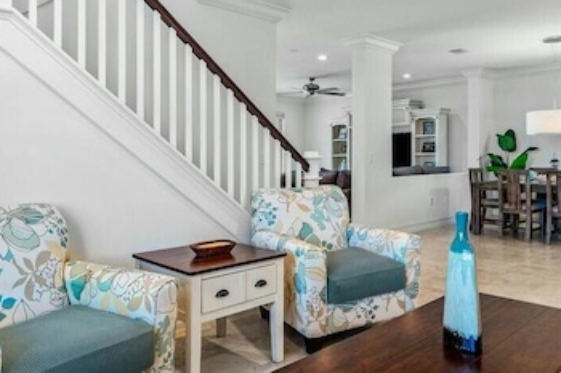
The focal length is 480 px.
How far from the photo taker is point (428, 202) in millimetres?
6946

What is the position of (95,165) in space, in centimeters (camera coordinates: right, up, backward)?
(-97, 11, -260)

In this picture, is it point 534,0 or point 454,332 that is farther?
point 534,0

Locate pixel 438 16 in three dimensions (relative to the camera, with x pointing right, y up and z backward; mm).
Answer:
(1583, 1697, -4712)

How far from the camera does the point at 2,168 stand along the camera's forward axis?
233 centimetres

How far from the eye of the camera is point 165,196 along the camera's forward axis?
289cm

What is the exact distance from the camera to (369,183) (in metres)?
5.62

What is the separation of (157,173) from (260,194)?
0.71 metres

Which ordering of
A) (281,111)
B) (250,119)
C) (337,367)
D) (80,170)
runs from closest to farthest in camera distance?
(337,367) → (80,170) → (250,119) → (281,111)

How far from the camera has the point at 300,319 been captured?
261 centimetres

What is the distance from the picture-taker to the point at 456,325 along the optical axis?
60.2 inches

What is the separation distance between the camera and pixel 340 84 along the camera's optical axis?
915 centimetres

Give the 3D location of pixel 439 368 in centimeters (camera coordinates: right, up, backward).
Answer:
(47, -54, -140)

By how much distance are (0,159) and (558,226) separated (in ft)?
20.3

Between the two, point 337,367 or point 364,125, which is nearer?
point 337,367

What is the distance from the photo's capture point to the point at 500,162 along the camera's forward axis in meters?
7.33

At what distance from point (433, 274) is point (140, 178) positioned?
2.79 m

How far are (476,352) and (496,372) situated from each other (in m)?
0.13

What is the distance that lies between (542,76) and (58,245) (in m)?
7.54

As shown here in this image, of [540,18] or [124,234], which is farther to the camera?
[540,18]

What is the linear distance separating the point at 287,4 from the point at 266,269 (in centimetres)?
273

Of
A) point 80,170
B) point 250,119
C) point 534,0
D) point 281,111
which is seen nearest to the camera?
point 80,170

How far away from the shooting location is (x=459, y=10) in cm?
452
